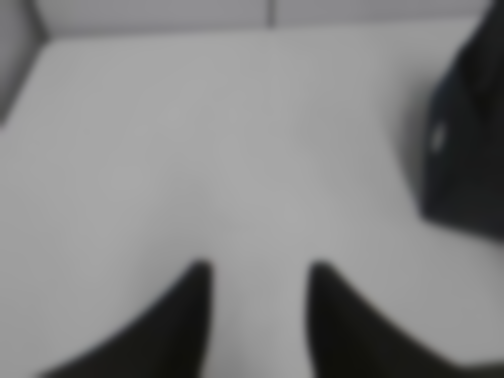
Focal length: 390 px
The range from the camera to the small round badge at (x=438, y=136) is 41.9 centimetres.
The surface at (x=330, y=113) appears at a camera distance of 53.9 centimetres.
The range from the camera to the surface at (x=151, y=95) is 56.8 centimetres.
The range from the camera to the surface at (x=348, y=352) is 7.9 centimetres.
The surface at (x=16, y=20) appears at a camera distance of 62.1 centimetres.
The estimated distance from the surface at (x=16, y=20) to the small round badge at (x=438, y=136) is 64.4 centimetres.
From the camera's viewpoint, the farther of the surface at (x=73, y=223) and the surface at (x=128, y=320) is the surface at (x=73, y=223).
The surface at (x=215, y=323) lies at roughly 34.4 centimetres from the camera.
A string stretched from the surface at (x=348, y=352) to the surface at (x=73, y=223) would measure 39.7 centimetres.
